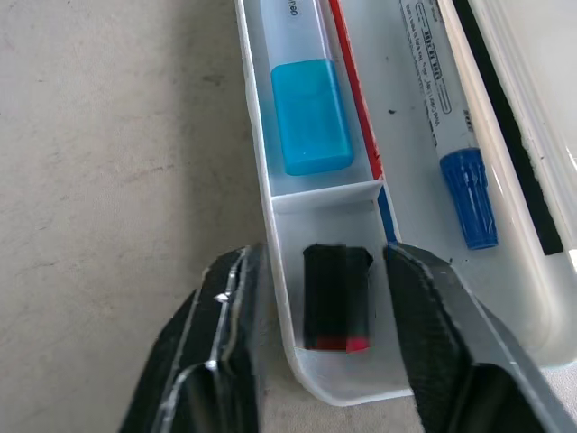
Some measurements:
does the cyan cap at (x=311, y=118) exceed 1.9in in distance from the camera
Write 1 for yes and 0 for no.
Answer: 1
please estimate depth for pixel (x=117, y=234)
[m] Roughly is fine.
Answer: 0.12m.
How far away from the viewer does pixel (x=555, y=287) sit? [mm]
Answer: 102mm.
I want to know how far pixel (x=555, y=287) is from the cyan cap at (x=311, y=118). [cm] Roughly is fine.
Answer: 9cm.
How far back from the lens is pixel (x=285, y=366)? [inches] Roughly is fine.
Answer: 4in.
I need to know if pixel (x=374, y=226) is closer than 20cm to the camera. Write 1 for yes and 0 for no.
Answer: 1
